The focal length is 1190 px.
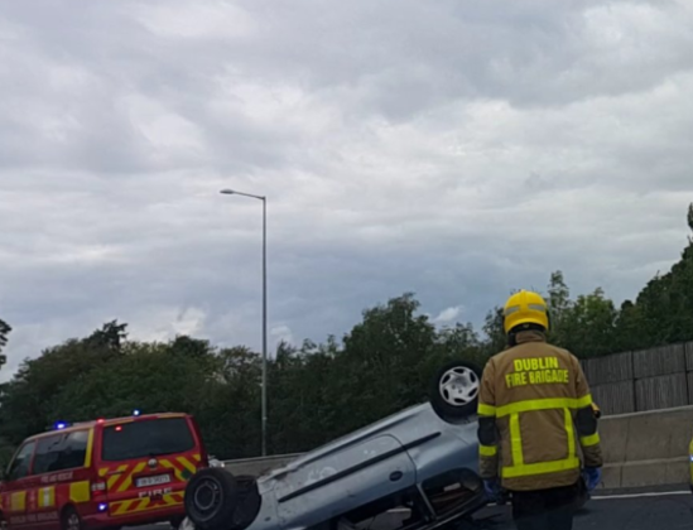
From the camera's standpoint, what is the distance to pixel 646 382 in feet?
76.6

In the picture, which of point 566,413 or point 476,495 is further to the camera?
point 476,495

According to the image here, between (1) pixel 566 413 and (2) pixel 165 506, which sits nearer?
(1) pixel 566 413

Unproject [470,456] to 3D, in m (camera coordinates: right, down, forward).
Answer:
(1.03, 1.59, 9.88)

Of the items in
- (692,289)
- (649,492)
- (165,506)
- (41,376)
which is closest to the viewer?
(649,492)

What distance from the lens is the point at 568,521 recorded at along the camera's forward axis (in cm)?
598

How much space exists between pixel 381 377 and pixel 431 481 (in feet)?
69.6

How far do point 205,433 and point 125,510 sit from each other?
59.4 feet

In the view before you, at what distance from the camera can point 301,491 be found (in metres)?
10.3

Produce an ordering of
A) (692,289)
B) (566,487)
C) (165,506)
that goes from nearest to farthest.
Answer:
1. (566,487)
2. (165,506)
3. (692,289)

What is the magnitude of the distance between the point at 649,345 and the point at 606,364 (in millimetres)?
4574

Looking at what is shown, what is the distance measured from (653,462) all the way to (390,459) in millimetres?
5249

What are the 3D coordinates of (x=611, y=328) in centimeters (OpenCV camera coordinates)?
(679, 163, 3040)

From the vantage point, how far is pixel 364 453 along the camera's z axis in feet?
33.5

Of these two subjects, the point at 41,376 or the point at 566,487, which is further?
the point at 41,376

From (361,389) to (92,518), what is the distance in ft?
52.2

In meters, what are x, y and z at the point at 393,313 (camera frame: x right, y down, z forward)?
(1.29, 1.35, 32.98)

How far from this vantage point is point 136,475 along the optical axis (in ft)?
51.4

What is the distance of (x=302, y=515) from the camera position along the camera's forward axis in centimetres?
1025

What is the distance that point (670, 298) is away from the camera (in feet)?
97.7

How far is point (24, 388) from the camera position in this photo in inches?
1428

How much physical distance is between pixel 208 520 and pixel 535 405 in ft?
16.7

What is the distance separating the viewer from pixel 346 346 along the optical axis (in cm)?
3266
